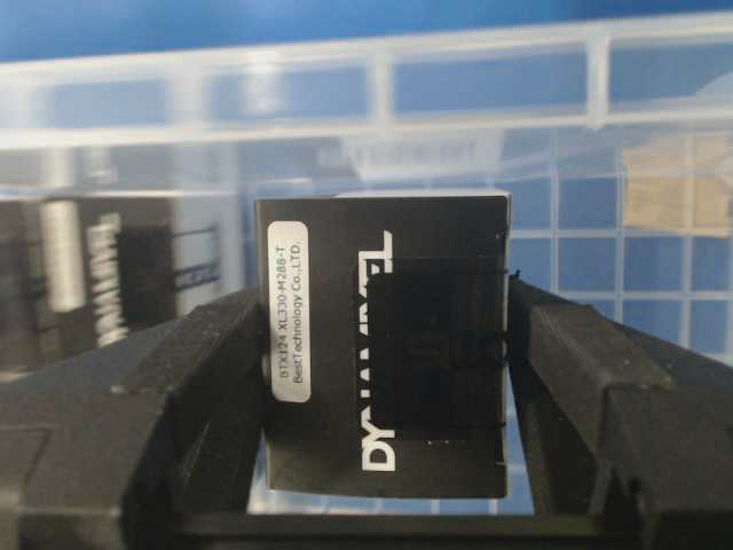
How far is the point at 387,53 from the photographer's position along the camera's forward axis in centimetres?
11.3

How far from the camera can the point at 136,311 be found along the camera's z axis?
23.8 centimetres

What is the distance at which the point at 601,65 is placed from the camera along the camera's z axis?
0.11 m

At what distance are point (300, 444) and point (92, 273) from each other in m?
0.13

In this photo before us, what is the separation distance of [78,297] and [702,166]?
0.21m

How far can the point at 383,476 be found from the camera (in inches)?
5.53

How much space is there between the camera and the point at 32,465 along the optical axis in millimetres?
75

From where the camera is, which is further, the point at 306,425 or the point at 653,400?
the point at 306,425

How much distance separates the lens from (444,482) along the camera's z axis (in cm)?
13.9

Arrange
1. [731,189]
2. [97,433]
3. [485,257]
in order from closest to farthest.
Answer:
[97,433]
[485,257]
[731,189]

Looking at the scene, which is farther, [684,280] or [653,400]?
[684,280]

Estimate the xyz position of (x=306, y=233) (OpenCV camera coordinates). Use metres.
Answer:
(-0.010, -0.010, 0.137)

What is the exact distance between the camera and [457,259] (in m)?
0.13

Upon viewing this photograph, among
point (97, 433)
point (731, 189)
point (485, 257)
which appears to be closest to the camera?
point (97, 433)

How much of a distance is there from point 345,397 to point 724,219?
0.558 ft

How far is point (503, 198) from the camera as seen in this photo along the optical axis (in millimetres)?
132

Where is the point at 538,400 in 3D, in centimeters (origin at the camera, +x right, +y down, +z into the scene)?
(3.1, 2.0, 13.0)

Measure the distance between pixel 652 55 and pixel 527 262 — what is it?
16.1 centimetres

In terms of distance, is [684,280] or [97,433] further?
[684,280]

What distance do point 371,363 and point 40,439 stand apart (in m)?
0.07

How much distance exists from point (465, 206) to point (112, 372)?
0.07 m

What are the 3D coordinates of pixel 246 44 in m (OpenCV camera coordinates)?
(-0.042, -0.089, 0.274)

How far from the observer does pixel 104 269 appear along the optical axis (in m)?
0.24
